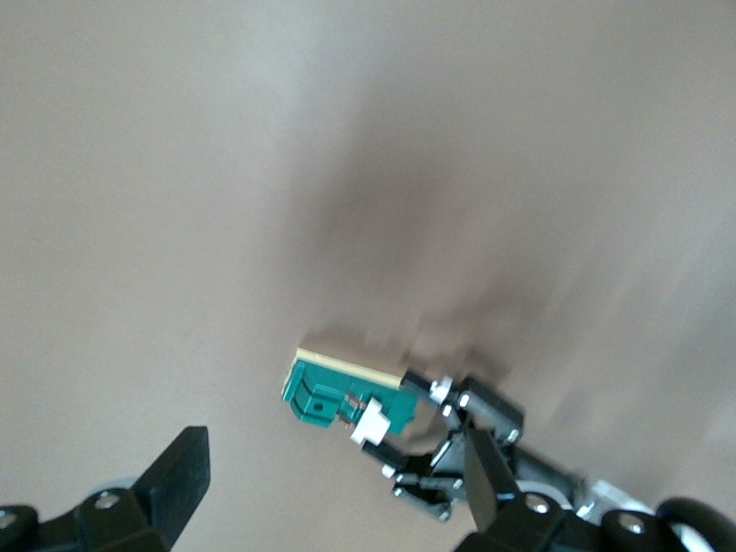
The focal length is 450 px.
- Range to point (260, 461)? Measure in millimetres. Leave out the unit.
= 458
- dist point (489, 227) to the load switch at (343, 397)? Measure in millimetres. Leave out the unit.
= 193
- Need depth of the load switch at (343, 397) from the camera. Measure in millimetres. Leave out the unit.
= 386
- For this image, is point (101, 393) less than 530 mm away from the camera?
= Yes
